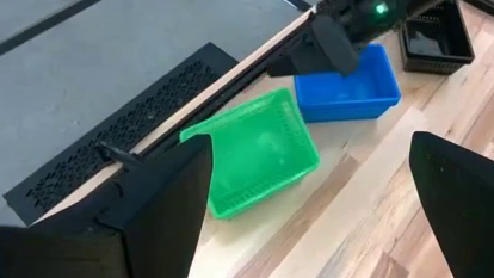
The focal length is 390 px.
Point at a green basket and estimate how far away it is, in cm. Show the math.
Position in the image: (265, 152)
Opposite edges: (231, 109), (270, 195)
Size in pixels = √((270 - 231)² + (195 - 109)²) = 94 px
Actual size ≈ 13.5 cm
Distance from the camera = focal length × actual size / size in pixels = 390 × 13.5 / 94 = 56.0 cm
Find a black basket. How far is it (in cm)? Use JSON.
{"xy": [434, 42], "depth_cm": 74.6}
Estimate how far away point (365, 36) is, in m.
0.394
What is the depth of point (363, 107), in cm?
59.0
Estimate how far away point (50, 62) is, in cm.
175.8
